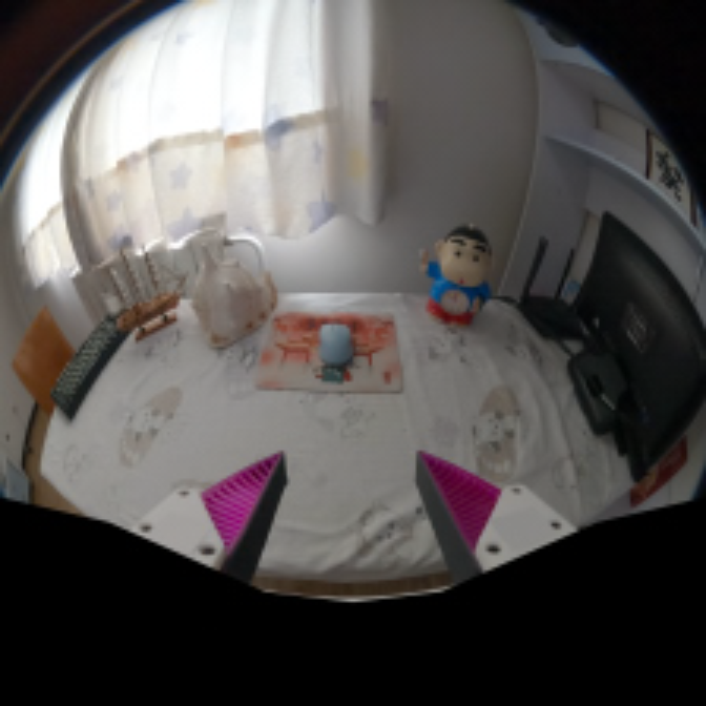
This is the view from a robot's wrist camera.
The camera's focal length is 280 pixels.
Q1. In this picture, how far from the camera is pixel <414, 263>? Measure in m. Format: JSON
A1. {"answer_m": 0.810}

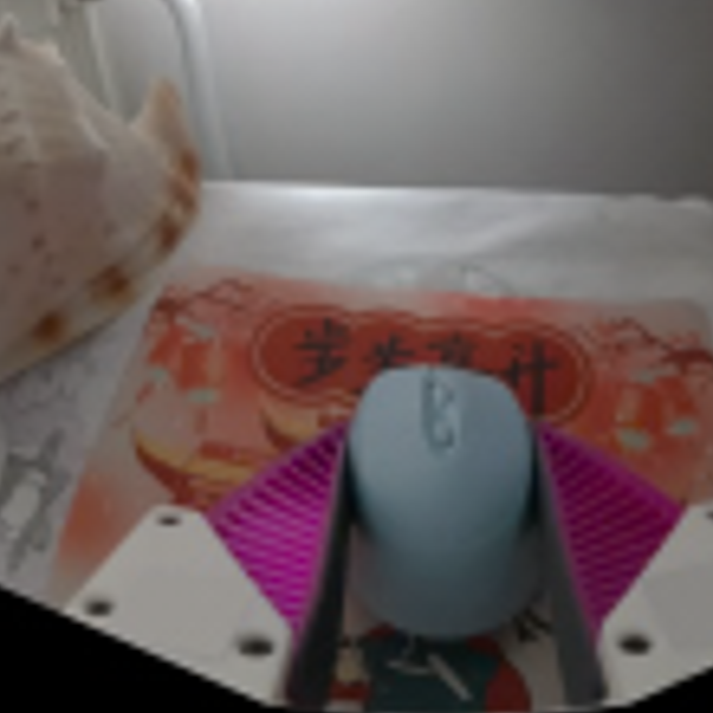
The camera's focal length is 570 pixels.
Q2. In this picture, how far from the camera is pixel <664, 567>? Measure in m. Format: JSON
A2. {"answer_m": 0.085}

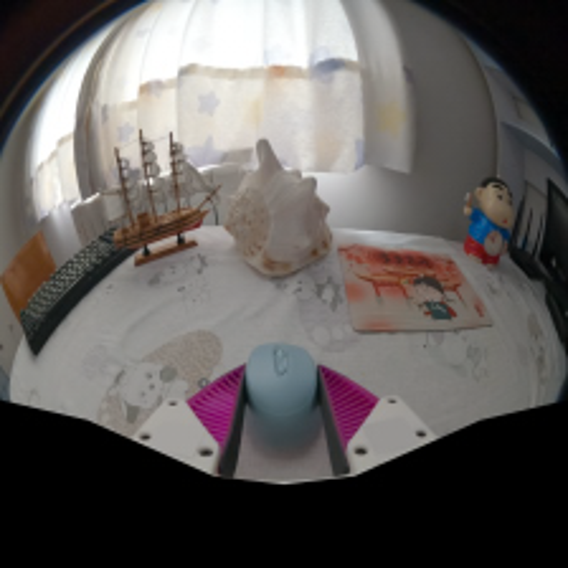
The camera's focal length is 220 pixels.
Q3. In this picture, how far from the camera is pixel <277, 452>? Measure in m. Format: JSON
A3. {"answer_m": 0.137}

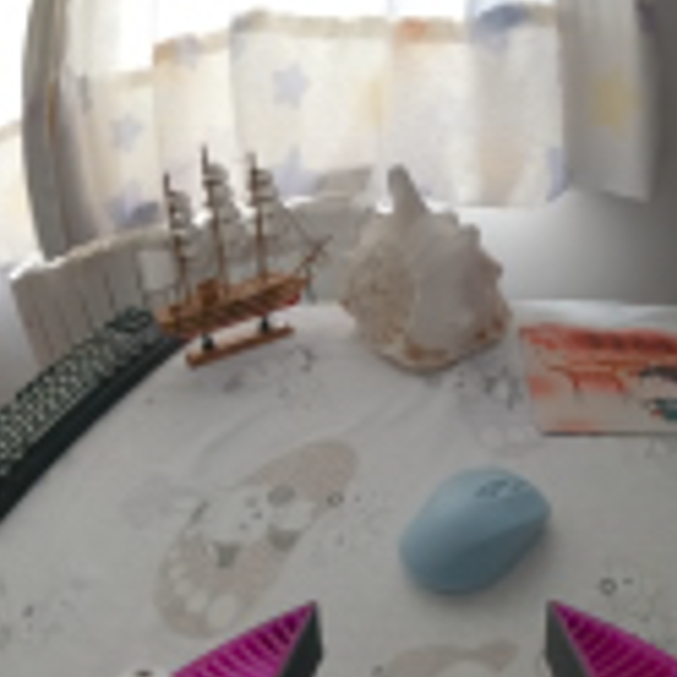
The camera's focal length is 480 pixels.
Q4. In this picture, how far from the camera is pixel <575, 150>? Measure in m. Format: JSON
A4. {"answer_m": 0.669}

